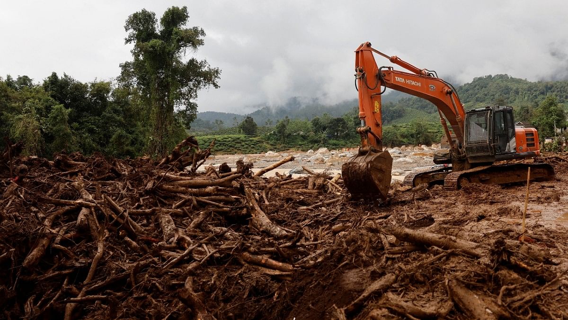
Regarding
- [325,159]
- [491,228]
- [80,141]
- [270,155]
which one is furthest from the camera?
[270,155]

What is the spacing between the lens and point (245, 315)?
3330 mm

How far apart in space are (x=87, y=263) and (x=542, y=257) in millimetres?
4440

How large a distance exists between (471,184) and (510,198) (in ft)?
4.36

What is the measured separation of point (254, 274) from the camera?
155 inches

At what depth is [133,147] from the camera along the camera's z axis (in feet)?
77.7

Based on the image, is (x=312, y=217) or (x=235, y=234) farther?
(x=312, y=217)

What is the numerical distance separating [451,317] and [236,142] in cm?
5999

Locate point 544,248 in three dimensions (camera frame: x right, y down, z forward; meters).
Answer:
(2.55, 0.86, 3.68)

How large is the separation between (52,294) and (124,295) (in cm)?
80

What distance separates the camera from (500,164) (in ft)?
33.0

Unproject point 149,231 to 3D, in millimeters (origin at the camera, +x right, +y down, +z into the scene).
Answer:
(-1838, 979, 5148)

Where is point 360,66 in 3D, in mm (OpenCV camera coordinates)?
(1795, -2176, 8773)

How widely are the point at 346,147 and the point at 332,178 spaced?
4929 centimetres

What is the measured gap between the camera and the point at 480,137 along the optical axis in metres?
9.45

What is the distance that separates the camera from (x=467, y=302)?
2406mm

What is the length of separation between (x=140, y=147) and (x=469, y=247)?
2360cm

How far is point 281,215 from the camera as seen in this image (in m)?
6.75

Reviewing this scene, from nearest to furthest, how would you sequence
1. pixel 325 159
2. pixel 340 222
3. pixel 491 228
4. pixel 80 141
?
pixel 491 228 → pixel 340 222 → pixel 80 141 → pixel 325 159

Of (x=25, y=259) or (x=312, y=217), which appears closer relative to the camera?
(x=25, y=259)

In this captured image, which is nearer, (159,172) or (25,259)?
(25,259)

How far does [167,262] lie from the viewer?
4.20 meters

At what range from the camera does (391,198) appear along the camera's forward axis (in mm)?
8414
